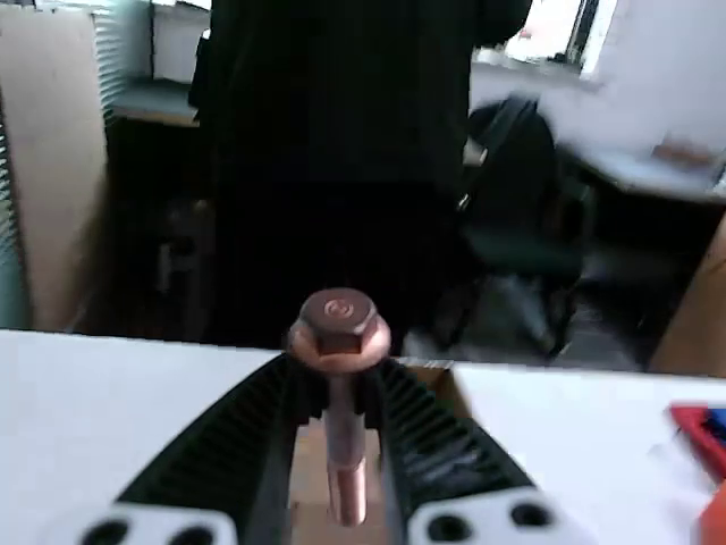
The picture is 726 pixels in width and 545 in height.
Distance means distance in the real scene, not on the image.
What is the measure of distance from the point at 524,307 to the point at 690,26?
131.1cm

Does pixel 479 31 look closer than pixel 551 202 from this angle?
Yes

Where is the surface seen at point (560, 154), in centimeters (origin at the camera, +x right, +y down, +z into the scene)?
(83.1, -49.1, 216.7)

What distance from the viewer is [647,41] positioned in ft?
6.81

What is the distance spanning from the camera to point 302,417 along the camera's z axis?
4.79 inches

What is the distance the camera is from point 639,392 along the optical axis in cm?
60.7

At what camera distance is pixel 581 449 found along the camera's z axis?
503 millimetres

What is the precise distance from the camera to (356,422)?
0.443ft

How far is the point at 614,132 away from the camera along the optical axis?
2210 millimetres

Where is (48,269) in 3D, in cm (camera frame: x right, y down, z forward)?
(-68.7, -0.4, 112.0)

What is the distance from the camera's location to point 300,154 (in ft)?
2.65

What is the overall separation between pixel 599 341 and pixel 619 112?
3.184 ft

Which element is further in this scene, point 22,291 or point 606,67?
point 606,67

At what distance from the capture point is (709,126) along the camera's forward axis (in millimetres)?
2232

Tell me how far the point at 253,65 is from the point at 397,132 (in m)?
0.24

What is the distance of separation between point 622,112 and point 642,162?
26.7 cm

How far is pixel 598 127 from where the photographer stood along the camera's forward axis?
219.8 centimetres

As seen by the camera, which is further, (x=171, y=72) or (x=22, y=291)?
(x=171, y=72)

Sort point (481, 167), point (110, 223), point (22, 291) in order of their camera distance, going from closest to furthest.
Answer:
point (22, 291) → point (110, 223) → point (481, 167)

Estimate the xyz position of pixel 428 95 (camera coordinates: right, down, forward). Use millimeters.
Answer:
(102, -278, 812)

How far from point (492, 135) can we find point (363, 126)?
3.952ft

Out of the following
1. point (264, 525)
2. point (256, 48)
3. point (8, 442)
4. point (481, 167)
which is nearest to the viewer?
point (264, 525)

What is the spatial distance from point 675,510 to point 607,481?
6.1cm
